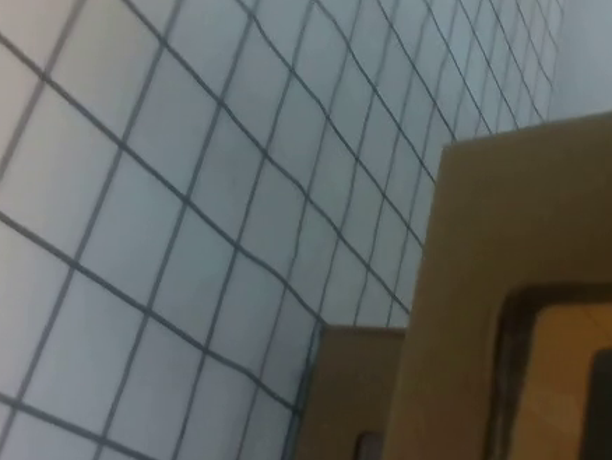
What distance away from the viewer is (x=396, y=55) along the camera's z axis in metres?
0.53

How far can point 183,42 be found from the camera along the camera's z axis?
33.8 cm

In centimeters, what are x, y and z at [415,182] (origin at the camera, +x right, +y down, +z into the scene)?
(7.1, -3.1, 54.5)

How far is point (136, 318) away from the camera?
30.3 cm

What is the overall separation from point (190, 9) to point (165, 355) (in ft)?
0.46

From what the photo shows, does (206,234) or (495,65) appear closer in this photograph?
(206,234)

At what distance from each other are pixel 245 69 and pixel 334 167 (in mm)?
90

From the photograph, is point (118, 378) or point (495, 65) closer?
point (118, 378)

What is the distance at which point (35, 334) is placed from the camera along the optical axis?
0.26 meters

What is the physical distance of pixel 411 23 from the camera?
1.816 feet

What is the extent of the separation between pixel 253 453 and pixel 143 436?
0.247ft

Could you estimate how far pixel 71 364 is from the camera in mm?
275

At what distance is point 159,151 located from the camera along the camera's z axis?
0.32 metres

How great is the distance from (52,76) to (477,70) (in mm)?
456

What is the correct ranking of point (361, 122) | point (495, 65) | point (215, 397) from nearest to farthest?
point (215, 397)
point (361, 122)
point (495, 65)

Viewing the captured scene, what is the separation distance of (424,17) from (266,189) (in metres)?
0.24

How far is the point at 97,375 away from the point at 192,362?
0.05m

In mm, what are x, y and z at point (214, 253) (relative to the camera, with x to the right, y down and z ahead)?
(-38, 10, 347)

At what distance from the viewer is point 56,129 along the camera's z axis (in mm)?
276

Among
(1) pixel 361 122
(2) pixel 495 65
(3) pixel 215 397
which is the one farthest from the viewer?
(2) pixel 495 65

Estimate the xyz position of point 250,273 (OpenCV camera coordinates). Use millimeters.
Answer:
(-24, 19, 370)

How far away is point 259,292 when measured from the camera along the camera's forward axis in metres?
0.38
